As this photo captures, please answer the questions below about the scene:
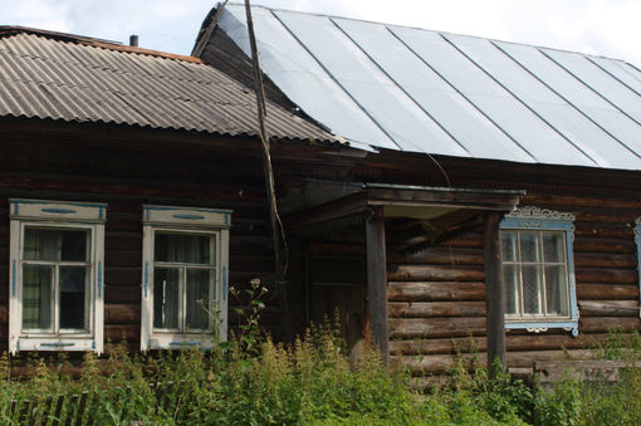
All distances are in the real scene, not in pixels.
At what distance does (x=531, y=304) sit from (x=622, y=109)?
17.1 ft

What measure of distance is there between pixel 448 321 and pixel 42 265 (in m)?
5.96

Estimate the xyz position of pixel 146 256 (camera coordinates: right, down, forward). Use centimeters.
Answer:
(-212, 53, 956)

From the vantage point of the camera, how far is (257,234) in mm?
10418

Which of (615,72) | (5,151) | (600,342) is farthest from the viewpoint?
(615,72)

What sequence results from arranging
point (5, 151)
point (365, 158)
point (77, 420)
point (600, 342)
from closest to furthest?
point (77, 420)
point (5, 151)
point (365, 158)
point (600, 342)

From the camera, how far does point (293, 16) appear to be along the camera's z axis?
15.2 m

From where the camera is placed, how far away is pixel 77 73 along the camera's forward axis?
10.9 m

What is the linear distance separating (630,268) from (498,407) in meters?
6.10

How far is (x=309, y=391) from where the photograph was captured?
288 inches

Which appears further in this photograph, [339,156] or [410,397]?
[339,156]

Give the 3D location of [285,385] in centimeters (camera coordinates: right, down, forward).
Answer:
(-31, 157, 718)

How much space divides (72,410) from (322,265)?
4.87 m

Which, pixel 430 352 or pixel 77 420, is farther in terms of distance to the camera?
pixel 430 352

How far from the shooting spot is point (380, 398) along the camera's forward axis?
7.52 m

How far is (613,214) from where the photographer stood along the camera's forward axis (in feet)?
44.8

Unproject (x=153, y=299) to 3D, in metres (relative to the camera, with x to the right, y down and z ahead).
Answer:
(-2.05, 1.07, 9.64)

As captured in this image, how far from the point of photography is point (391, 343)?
37.2 feet

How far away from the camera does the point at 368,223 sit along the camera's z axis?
9.02 m

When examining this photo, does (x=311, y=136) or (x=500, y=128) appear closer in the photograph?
(x=311, y=136)

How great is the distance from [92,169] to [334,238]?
348 cm

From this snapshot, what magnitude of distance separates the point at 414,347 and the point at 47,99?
6.00 m

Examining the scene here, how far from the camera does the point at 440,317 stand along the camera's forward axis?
1188cm
